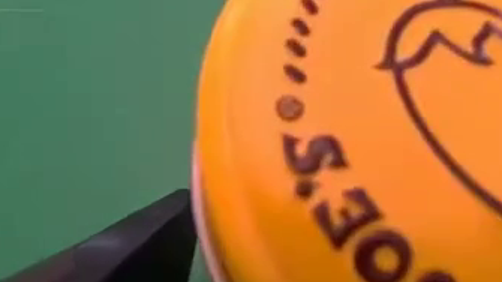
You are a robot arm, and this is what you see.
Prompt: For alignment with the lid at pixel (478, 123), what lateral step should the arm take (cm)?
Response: Right 1.5 centimetres

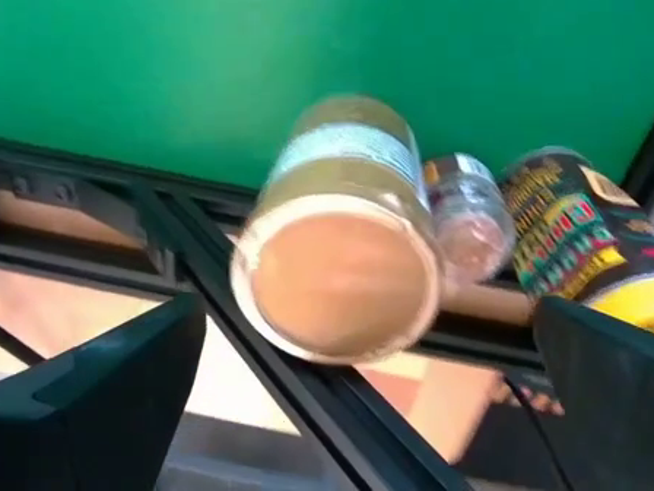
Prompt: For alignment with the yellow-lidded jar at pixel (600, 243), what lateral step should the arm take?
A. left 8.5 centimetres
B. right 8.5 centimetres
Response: B. right 8.5 centimetres

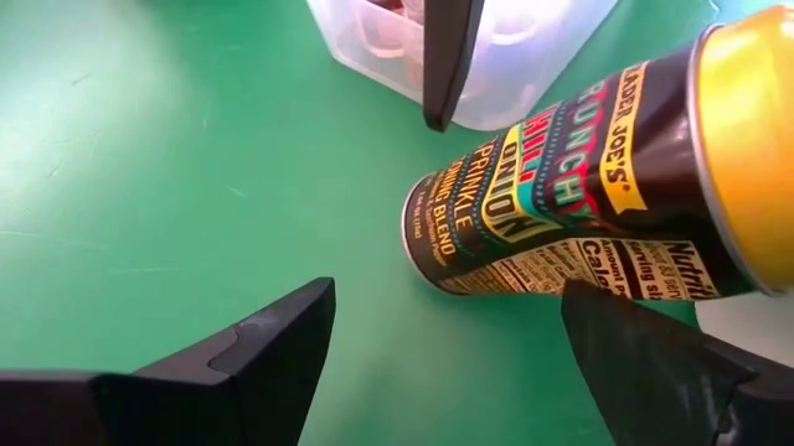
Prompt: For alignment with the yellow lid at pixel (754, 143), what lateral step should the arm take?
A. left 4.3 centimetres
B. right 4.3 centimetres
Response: B. right 4.3 centimetres

